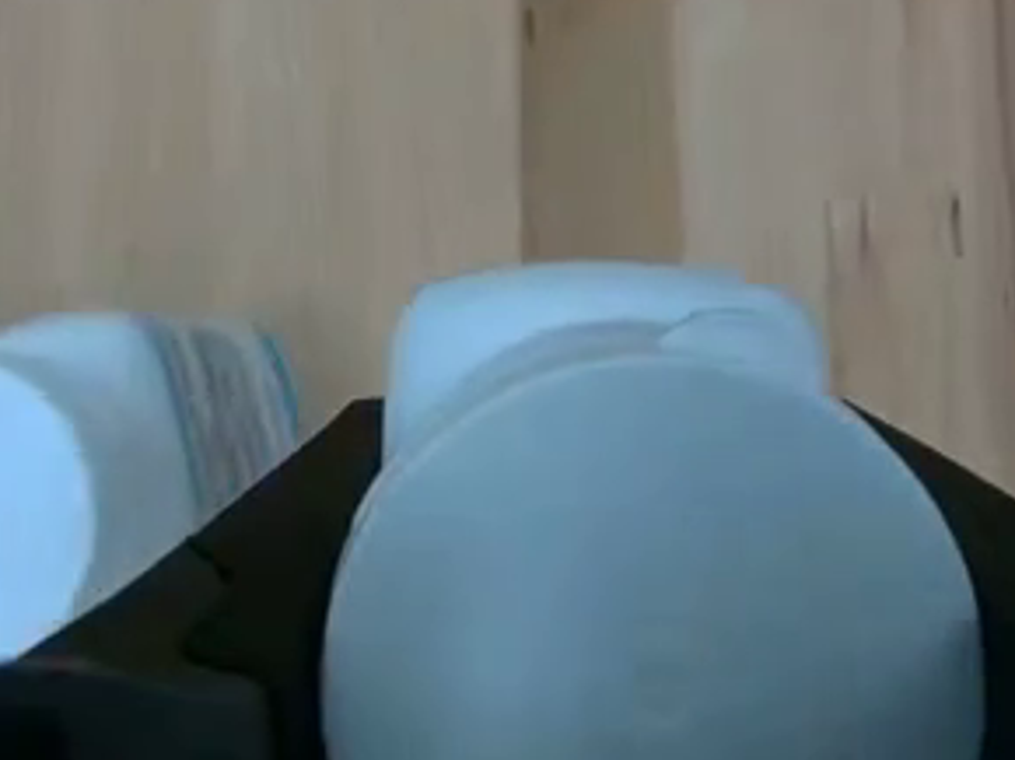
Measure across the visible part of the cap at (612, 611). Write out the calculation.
Real span ≈ 3.9 cm
Endpoints: (330, 611), (974, 611)
Span in the image = 974 − 330 = 644 px
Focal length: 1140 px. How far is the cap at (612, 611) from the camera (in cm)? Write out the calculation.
Distance from the camera = focal length × real span / span in the image = 1140 × 3.9 / 644 = 6.9 cm
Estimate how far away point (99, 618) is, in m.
0.065
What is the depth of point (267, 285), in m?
0.219
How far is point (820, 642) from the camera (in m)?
0.070
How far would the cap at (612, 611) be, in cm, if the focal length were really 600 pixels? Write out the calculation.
Distance from the camera = focal length × real span / span in the image = 600 × 3.9 / 644 = 3.6 cm
